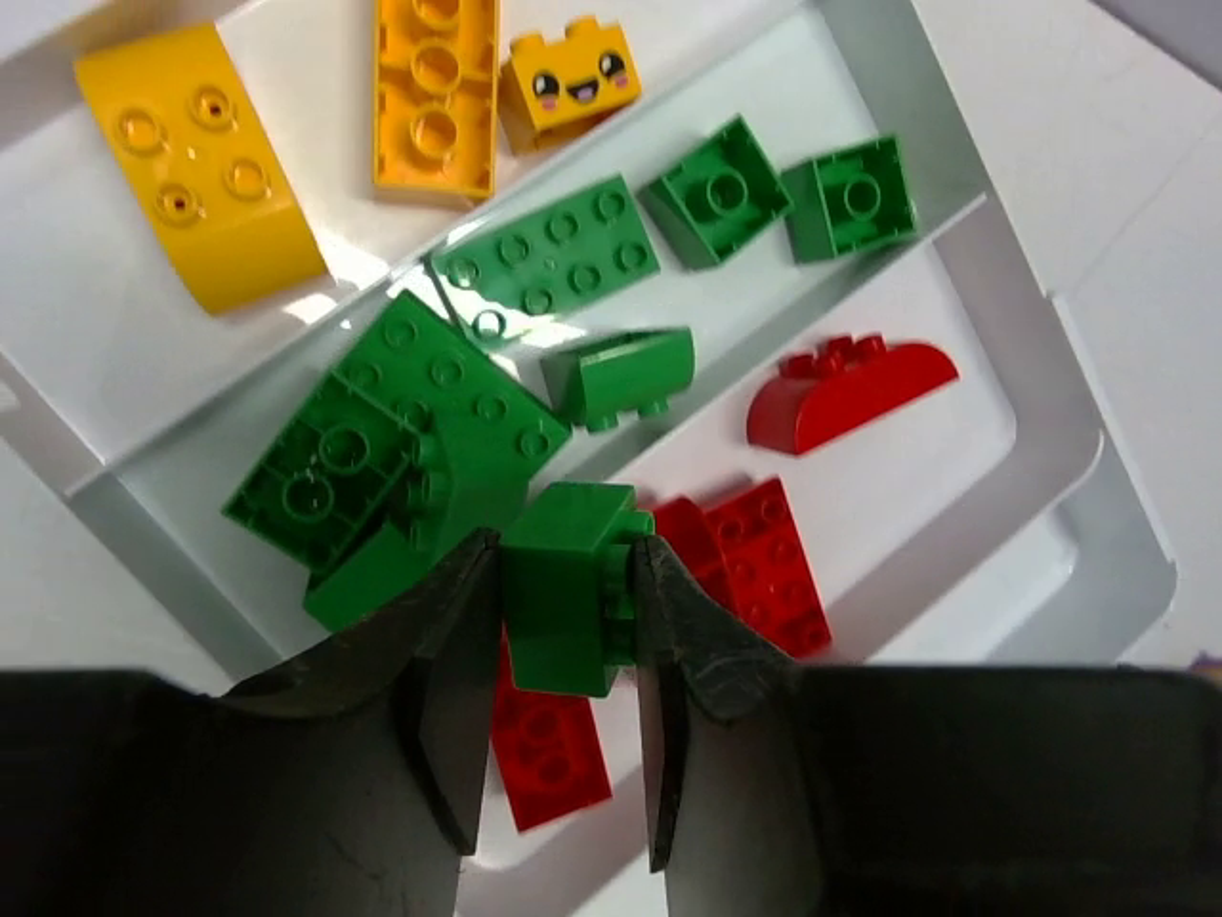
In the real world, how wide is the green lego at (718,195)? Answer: I'd say 3.6 cm.
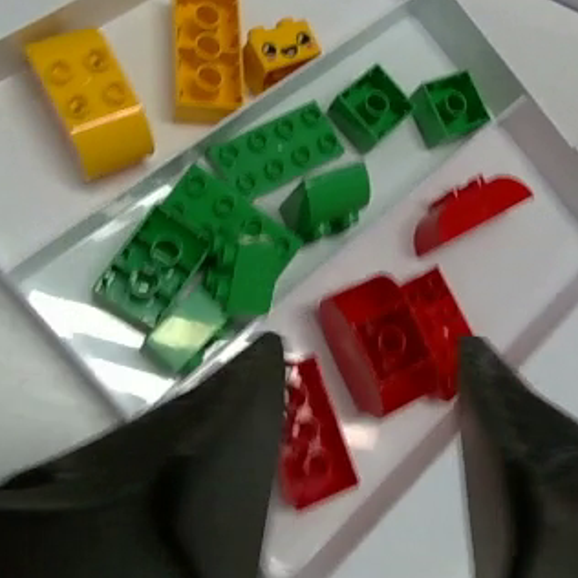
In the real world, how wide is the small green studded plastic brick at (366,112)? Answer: I'd say 3.8 cm.
